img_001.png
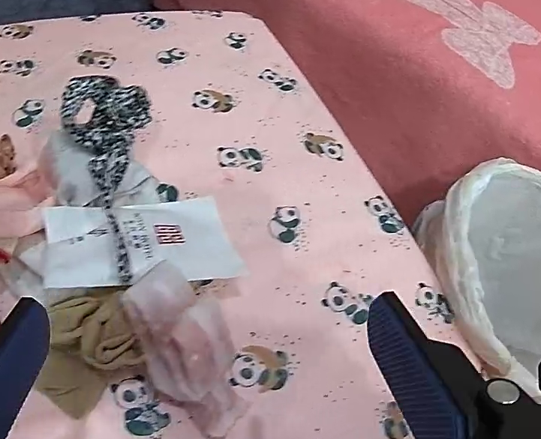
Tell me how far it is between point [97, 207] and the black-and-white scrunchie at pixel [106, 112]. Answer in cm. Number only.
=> 5.4
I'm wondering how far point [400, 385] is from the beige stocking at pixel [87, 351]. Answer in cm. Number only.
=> 15.5
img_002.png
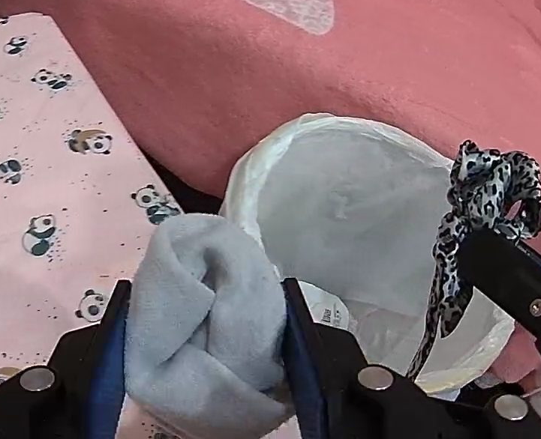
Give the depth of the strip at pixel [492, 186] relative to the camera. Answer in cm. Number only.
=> 14.3
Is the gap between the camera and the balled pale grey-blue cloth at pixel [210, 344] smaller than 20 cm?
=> Yes
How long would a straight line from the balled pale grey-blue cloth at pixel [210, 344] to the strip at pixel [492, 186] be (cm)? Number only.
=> 10.5
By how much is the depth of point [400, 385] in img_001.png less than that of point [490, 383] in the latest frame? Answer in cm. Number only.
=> 44.4
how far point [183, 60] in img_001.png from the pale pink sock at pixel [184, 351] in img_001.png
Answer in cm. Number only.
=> 28.7
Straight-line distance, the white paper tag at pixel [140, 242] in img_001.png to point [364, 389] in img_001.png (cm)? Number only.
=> 15.9
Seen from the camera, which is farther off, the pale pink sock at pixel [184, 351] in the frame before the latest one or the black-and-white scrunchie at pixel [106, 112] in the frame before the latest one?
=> black-and-white scrunchie
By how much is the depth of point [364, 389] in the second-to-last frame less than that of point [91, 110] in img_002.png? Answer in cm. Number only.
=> 8.8
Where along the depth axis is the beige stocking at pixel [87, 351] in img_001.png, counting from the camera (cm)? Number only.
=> 20.1
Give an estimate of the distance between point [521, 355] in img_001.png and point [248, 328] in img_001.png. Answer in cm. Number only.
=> 39.2
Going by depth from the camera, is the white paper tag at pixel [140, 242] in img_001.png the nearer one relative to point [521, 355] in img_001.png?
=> Yes
